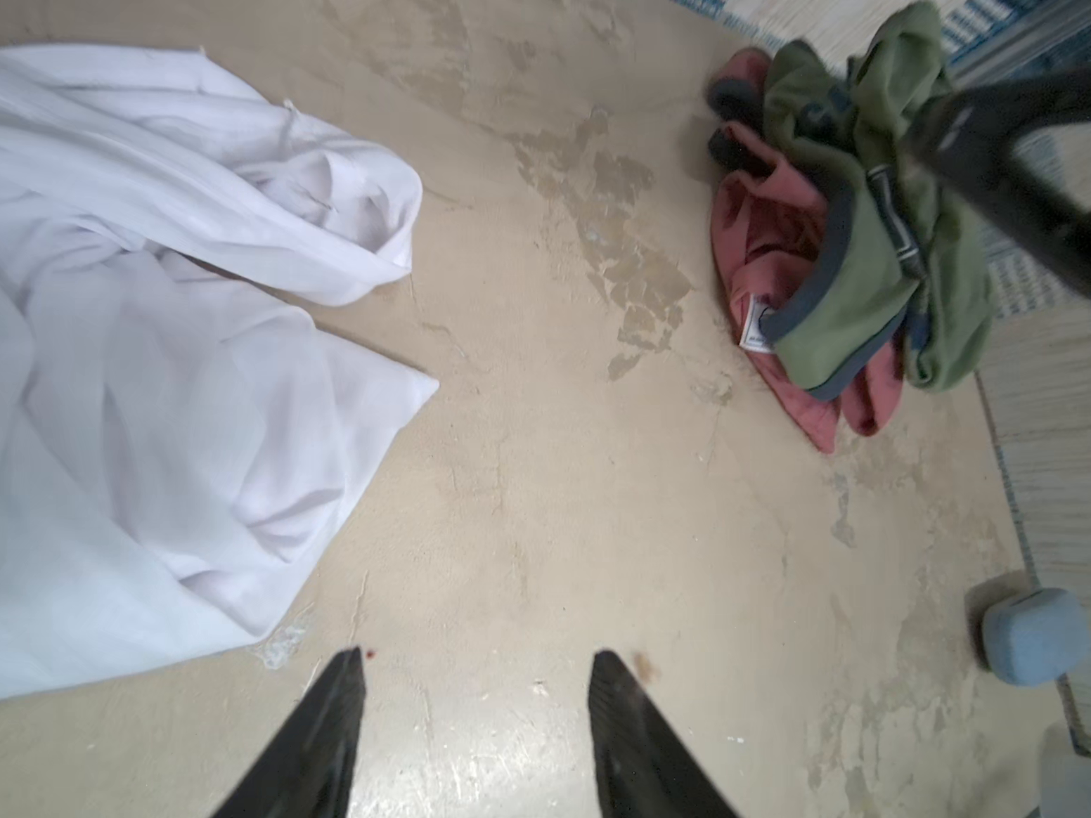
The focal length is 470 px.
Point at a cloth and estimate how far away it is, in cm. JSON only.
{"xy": [111, 437], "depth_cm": 15.9}
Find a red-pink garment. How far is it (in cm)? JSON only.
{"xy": [767, 223], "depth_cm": 37.8}
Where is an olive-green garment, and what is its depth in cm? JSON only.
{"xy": [870, 291], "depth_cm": 32.8}
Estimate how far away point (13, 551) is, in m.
0.150
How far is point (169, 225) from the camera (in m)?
0.179
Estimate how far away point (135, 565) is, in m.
0.165
